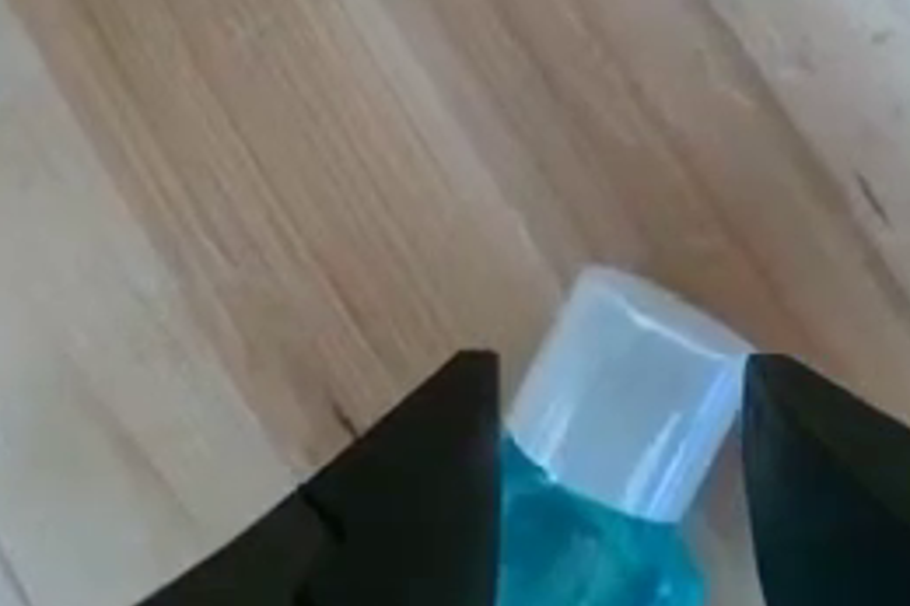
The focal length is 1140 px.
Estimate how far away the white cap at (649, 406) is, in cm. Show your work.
True span ≈ 2.2 cm
Opposite edges: (542, 350), (719, 443)
Span in the image = √((719 − 542)² + (443 − 350)²) = 200 px
Depth = focal length × true span ÷ span in the image = 1140 × 2.2 ÷ 200 = 12.5 cm
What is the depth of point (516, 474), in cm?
12.6
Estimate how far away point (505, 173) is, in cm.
14.1
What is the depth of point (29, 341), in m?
0.156
